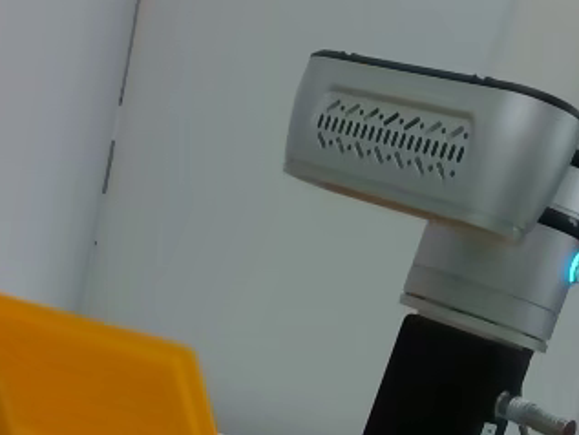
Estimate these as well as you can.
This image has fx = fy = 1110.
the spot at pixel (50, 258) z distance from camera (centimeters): 82.6
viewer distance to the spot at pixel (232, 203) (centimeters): 87.1
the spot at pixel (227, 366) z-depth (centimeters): 86.8
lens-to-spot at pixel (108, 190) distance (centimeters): 90.0
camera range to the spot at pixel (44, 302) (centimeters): 83.2
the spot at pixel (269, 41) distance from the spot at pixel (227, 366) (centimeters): 25.4
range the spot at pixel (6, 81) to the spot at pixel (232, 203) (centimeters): 22.1
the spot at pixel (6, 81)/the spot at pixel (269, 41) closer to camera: spot at pixel (6, 81)
